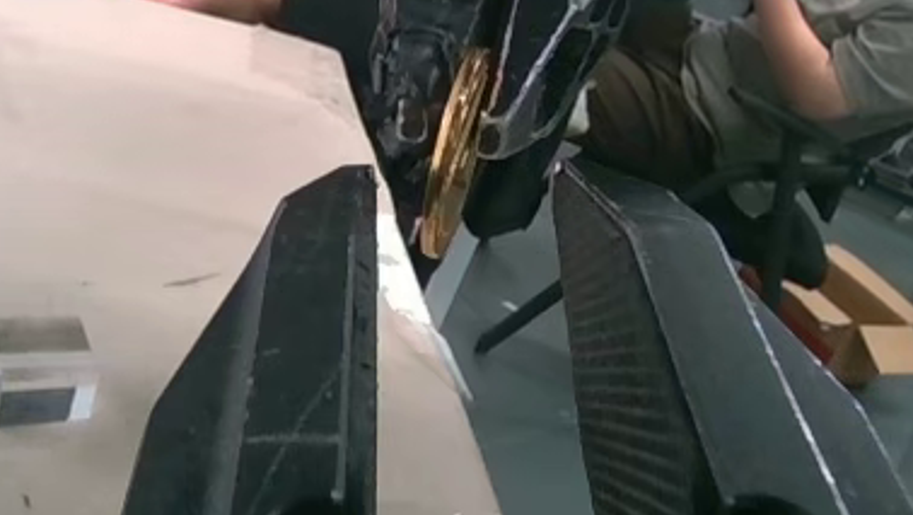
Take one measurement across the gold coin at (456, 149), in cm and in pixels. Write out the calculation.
Actual span ≈ 2.3 cm
Edge pixels: (432, 256), (480, 49)
Span in pixels = sqrt((480 - 432)^2 + (256 - 49)^2) = 212 px
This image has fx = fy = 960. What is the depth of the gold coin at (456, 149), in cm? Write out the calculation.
Depth = focal length * actual span / span in pixels = 960 * 2.3 / 212 = 10.4 cm
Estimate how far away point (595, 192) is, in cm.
9.6
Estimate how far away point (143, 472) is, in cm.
6.3
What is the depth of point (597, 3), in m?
0.125
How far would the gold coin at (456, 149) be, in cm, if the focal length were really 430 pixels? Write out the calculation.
Depth = focal length * actual span / span in pixels = 430 * 2.3 / 212 = 4.7 cm
